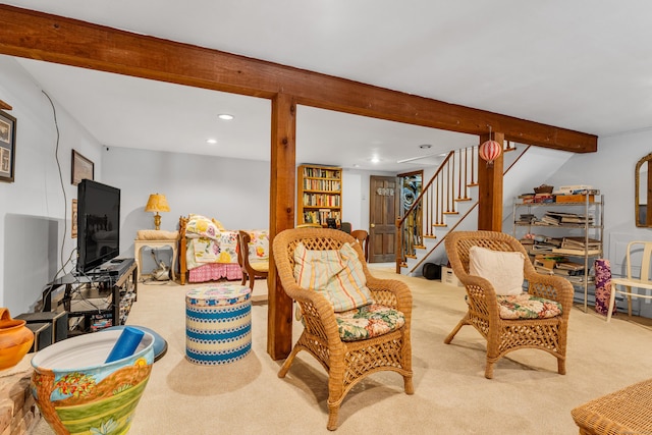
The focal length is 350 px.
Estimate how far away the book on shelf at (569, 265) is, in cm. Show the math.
Edge pixels: (555, 264), (584, 268)
Actual size ≈ 34.3 cm
Apparent size = √((584 - 555)² + (268 - 264)²) = 29 px
Distance from the camera = focal length × actual size / apparent size = 350 × 34.3 / 29 = 414.0 cm
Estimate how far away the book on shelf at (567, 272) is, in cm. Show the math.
Edge pixels: (554, 272), (584, 272)
Actual size ≈ 36.4 cm
Apparent size = 584 - 554 = 30 px
Distance from the camera = focal length × actual size / apparent size = 350 × 36.4 / 30 = 424.7 cm
